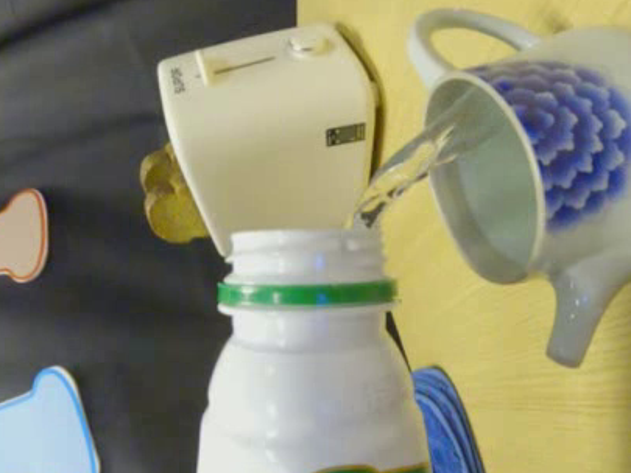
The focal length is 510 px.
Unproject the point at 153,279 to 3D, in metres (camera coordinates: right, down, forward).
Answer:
(-0.190, 0.053, 0.561)

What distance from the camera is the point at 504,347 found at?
0.961 feet

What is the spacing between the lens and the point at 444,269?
1.232 feet

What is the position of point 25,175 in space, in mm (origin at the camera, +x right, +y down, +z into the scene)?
(-407, -115, 621)

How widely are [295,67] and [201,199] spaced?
14.9 centimetres

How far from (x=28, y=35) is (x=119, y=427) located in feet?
1.840

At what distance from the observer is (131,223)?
589 millimetres

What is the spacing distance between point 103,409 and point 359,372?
19.85 inches

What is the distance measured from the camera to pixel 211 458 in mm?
94

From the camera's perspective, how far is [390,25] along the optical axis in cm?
32.5

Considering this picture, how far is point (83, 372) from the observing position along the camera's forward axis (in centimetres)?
51.2

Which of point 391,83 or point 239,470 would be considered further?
point 391,83

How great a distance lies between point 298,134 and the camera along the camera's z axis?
388 mm

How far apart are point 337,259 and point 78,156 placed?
0.630m

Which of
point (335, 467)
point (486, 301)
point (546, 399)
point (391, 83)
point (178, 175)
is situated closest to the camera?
point (335, 467)

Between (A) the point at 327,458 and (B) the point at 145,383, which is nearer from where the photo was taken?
(A) the point at 327,458

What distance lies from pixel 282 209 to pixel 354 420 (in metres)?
0.387

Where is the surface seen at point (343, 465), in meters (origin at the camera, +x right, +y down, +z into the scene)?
(0.006, 0.049, 0.085)

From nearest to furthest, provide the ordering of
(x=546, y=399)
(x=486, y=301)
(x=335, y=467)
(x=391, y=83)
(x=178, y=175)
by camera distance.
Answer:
(x=335, y=467) < (x=546, y=399) < (x=486, y=301) < (x=391, y=83) < (x=178, y=175)

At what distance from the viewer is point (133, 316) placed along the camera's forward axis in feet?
1.774

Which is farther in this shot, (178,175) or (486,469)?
(178,175)

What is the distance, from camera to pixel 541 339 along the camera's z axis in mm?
246

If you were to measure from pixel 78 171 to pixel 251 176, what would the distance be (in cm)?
33.4
